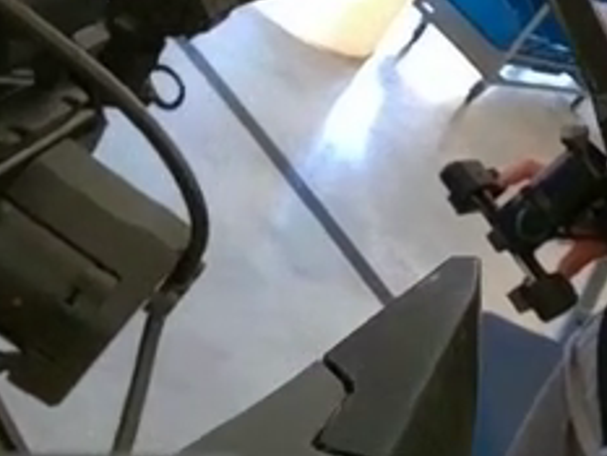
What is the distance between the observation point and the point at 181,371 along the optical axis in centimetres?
192.2

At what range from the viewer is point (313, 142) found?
118.69 inches

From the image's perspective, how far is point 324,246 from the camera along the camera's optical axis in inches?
101.51

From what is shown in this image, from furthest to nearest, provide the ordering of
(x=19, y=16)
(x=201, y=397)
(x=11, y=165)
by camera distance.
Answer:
(x=201, y=397), (x=11, y=165), (x=19, y=16)

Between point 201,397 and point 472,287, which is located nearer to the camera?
point 472,287

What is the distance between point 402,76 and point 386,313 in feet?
13.105

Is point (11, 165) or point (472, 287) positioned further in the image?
point (11, 165)

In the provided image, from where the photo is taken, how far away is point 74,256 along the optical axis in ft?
1.019

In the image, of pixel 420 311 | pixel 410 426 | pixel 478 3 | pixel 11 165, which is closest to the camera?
pixel 410 426

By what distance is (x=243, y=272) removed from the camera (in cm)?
228.6

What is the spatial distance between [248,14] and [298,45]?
235 millimetres

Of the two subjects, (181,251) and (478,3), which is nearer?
(181,251)

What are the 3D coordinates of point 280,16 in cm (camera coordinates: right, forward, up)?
(-9.1, 362.5, 89.5)

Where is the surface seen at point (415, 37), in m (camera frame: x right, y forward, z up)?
(0.582, 4.344, 0.993)

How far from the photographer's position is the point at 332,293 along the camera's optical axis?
240.8cm

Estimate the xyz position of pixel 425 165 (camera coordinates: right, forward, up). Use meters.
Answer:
(0.496, 3.391, 0.251)

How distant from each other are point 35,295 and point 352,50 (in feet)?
11.840

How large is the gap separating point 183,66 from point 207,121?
0.958ft

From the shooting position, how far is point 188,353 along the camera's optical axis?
1969mm

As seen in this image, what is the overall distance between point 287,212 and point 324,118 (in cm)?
70.9

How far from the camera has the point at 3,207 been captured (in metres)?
0.310

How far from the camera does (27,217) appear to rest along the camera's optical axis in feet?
1.022

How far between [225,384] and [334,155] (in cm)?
125.7
